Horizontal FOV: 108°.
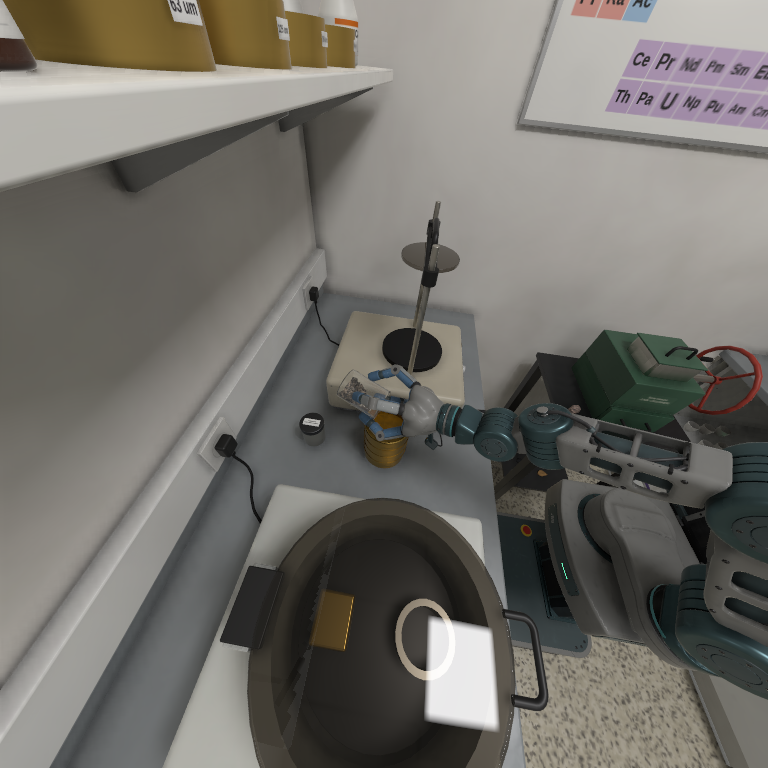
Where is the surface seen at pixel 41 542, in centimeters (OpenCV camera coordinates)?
(-39.9, 18.5, 32.1)

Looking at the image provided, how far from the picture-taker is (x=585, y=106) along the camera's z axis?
0.678 metres

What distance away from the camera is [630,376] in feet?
2.743

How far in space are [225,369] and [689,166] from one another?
4.274 ft

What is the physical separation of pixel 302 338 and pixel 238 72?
819 mm

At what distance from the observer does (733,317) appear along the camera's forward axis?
3.353ft

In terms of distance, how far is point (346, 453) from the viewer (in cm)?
71.0

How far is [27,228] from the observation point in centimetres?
26.9

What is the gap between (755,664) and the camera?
341 millimetres

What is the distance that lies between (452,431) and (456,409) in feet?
0.131

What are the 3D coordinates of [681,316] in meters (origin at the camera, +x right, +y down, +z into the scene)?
(1.131, -0.257, 1.047)

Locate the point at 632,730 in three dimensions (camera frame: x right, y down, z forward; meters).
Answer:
(0.934, 1.303, 1.035)

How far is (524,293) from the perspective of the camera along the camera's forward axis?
42.08 inches

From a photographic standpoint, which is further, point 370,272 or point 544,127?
point 370,272

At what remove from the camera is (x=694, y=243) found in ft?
2.845

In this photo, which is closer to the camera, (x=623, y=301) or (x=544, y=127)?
(x=544, y=127)

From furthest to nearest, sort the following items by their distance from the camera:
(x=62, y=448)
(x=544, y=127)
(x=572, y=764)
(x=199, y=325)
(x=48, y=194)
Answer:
(x=572, y=764), (x=544, y=127), (x=199, y=325), (x=62, y=448), (x=48, y=194)

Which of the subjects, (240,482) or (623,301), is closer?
(240,482)

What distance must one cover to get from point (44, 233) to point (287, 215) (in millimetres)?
605

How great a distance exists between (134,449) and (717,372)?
1983mm

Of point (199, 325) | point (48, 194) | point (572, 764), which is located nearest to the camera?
point (48, 194)

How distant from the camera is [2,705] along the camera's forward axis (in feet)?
0.972

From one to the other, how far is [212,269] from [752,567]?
86.7cm
